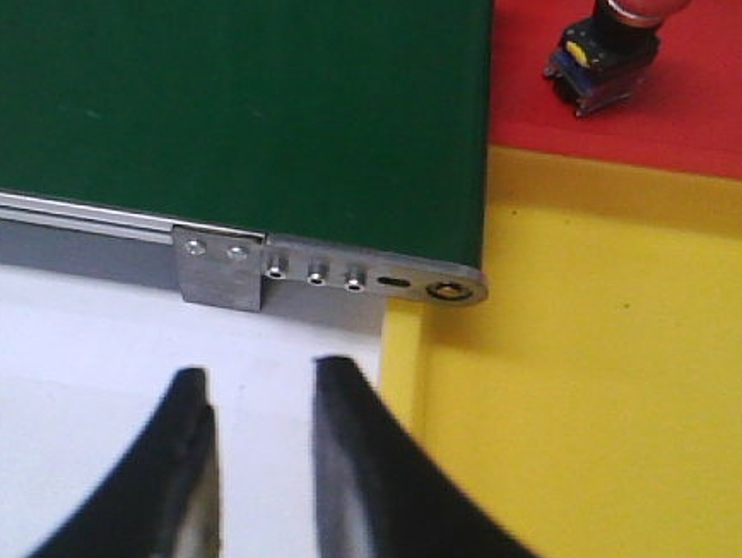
Q1. To set a sponge in the same half of the image as the part of the red tray @ (718,106), should the robot put it in the right or left half?
A1. right

Q2. Sharing only one half of the picture, left or right, which half would mostly leave out the yellow tray @ (616,406)?
A2. left

